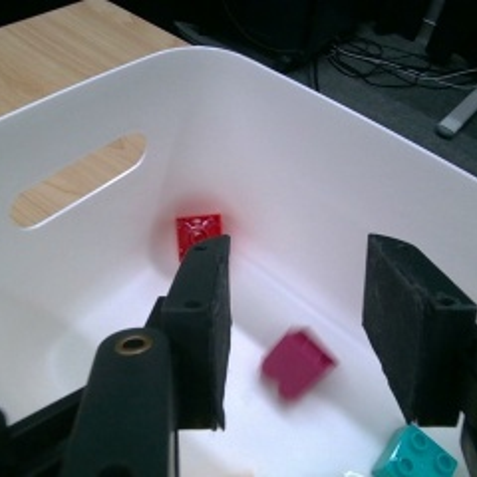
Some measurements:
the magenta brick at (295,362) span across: 35 mm
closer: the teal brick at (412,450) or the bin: the bin
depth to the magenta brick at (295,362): 260 mm
